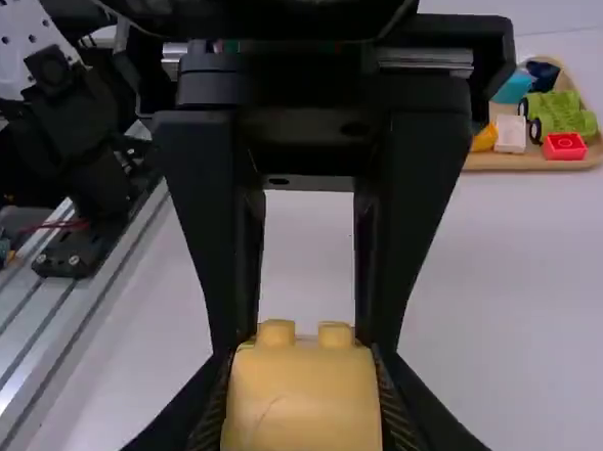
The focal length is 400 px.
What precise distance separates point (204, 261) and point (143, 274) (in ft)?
1.202

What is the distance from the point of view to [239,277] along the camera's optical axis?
0.099 m

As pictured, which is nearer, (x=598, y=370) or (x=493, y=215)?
(x=598, y=370)

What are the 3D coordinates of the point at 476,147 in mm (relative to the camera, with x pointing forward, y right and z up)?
(463, 203, 90)

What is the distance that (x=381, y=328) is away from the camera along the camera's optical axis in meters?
0.101

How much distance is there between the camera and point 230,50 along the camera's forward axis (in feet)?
0.319

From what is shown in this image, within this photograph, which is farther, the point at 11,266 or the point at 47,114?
the point at 11,266

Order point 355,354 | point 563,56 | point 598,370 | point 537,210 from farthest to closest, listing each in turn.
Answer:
point 563,56 > point 537,210 > point 598,370 > point 355,354

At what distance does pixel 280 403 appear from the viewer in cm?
8.1

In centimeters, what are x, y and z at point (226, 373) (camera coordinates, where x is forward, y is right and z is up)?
(8.2, -1.5, -3.0)

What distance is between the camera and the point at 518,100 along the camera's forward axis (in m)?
0.524

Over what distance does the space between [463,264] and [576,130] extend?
21.8 cm

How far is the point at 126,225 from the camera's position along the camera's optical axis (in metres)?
0.425

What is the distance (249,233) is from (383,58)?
0.057m

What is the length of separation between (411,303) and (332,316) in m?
0.069

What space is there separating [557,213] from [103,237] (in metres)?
0.453

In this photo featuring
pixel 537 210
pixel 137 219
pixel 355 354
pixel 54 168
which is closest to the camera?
pixel 355 354

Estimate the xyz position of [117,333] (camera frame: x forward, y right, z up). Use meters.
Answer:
(0.381, -0.175, -0.103)

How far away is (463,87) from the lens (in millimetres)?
95

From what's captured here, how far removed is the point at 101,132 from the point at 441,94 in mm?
362

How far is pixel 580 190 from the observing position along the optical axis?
40.5cm

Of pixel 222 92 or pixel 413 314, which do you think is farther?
pixel 413 314

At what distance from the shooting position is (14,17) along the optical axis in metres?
0.296
